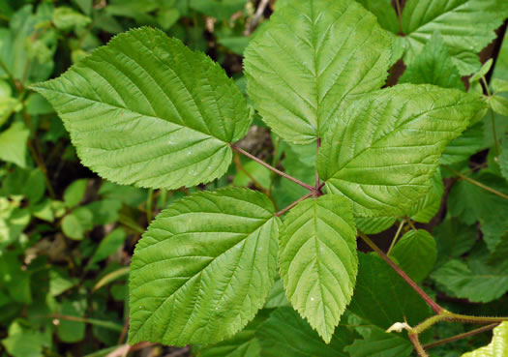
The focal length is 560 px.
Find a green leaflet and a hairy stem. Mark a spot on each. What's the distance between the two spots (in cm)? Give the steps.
Green leaflet: at (150, 111), depth ≈ 26.3 cm
Hairy stem: at (402, 274), depth ≈ 26.8 cm
Difference in the image plane ≈ 14.3 cm
Depth difference = 26.8 - 26.3 = 0.5 cm
Distance = √(difference in the image plane² + depth difference²) = √(14.3² + 0.5²) = 14.3 cm
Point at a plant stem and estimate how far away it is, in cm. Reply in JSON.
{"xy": [271, 167], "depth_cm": 26.2}
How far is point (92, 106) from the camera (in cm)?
26.0
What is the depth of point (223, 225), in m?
0.251
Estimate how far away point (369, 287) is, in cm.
30.3
